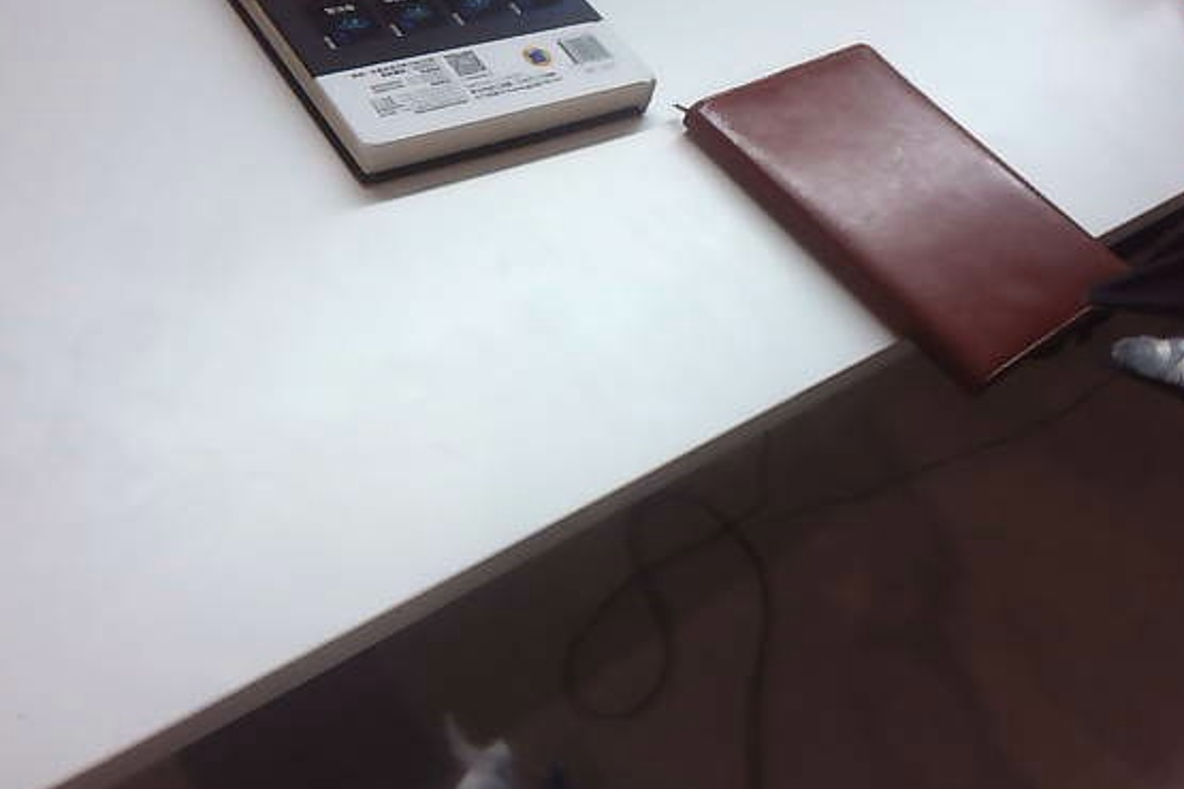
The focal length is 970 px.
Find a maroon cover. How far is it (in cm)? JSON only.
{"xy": [884, 188], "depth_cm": 52.5}
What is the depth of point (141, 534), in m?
0.341
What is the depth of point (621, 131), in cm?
53.5
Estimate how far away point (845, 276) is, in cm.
50.1
